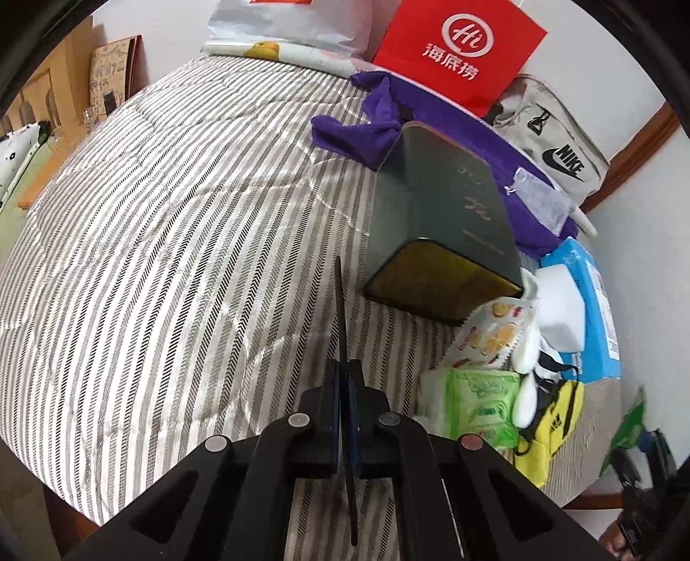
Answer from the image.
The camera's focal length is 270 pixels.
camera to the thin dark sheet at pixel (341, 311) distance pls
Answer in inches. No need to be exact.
Close to 6 in.

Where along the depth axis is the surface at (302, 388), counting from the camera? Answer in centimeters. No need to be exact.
It's 13 cm away.

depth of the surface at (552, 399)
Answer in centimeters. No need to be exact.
It's roughly 13 cm from the lens.

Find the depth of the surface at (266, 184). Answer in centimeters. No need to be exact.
It's roughly 17 cm from the lens.

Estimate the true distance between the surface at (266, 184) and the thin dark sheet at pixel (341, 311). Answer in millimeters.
Roughly 103 mm in a straight line.

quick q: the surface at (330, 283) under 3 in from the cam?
no

